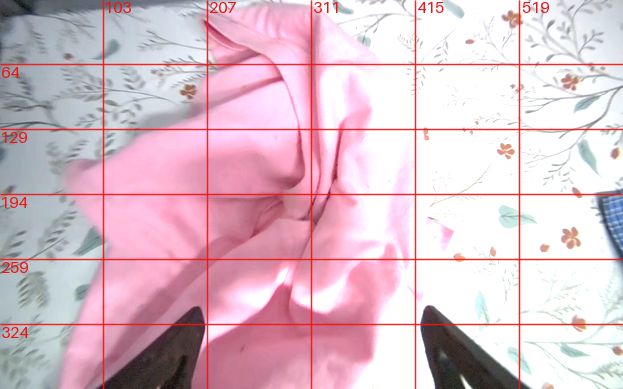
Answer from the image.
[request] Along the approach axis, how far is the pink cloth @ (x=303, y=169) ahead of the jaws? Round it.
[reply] 0.10 m
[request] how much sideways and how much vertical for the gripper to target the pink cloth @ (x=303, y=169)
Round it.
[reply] 0.00 m to the left and 0.03 m up
